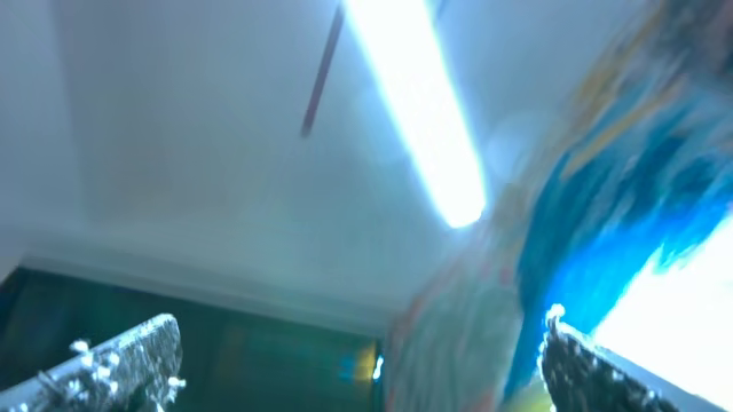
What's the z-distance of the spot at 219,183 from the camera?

188 cm

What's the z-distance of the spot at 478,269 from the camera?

187 cm

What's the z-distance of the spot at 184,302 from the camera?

248 cm

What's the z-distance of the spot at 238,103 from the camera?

153 cm

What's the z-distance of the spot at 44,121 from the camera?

166 cm

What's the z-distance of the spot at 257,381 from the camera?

229 cm

